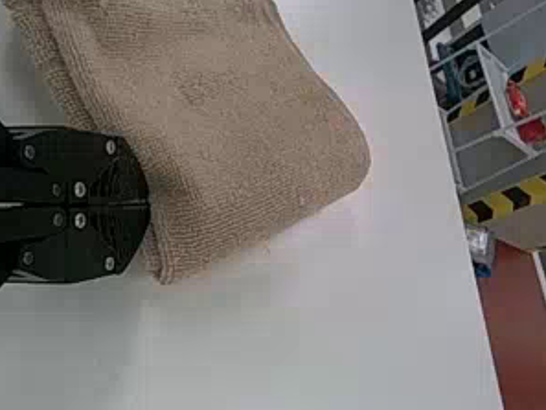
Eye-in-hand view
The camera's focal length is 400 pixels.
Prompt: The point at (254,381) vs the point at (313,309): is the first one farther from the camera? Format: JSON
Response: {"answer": false}

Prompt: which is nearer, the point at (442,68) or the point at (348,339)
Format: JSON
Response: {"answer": "point at (348,339)"}

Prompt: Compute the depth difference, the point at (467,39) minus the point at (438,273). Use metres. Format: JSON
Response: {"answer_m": 2.062}

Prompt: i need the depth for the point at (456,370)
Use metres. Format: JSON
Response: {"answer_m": 0.323}

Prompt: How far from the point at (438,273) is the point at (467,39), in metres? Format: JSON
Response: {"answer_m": 2.562}

